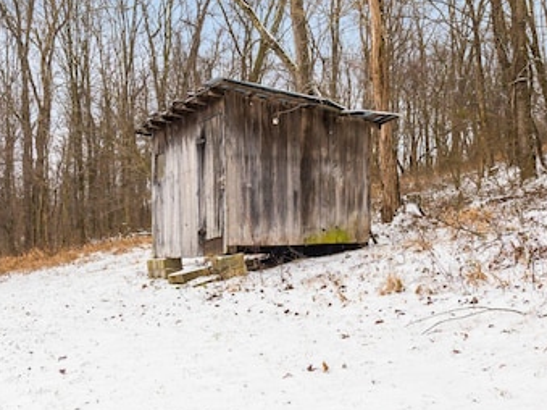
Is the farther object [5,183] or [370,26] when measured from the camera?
[5,183]

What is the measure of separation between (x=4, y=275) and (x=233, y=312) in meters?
12.9

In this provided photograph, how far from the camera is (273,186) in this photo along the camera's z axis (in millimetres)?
9467

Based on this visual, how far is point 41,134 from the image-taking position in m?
23.7

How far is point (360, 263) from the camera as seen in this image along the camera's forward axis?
846cm

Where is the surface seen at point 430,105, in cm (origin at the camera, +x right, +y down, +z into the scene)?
(640, -401, 2332)

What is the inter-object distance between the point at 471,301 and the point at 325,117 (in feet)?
19.4

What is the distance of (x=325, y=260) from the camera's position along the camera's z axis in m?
9.48

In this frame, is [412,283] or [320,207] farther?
[320,207]

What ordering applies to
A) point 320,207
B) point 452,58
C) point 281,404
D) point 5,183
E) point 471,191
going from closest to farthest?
point 281,404 → point 320,207 → point 471,191 → point 452,58 → point 5,183

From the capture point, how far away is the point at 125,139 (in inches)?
890

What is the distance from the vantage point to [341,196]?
408 inches

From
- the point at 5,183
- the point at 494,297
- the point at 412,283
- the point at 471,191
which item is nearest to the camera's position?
the point at 494,297

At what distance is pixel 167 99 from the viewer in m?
24.9

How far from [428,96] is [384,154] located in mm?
12838

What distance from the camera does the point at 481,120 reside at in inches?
669

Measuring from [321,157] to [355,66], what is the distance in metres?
14.3

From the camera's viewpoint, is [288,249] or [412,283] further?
[288,249]

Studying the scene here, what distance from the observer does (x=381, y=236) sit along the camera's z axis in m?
11.2

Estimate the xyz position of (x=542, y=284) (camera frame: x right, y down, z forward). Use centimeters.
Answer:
(249, 75, 513)

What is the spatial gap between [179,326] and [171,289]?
2893 millimetres

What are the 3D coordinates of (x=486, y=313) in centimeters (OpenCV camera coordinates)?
(184, 95, 475)

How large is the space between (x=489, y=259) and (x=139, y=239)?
1540cm
